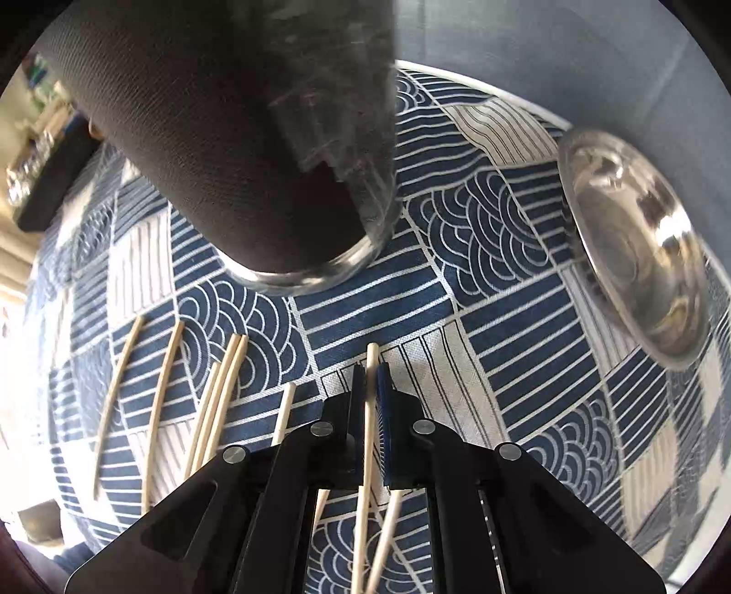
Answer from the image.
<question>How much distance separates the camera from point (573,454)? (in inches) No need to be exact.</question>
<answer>I'd say 4 inches.</answer>
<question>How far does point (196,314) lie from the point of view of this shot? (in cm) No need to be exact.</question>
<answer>Estimated at 15 centimeters.</answer>
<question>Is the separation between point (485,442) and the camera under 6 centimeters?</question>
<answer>no</answer>
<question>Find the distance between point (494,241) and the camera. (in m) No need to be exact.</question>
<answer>Close to 0.15 meters.</answer>
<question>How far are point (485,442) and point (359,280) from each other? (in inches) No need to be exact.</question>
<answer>4 inches or so.</answer>
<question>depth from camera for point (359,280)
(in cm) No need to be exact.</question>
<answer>It's roughly 14 centimeters from the lens.</answer>
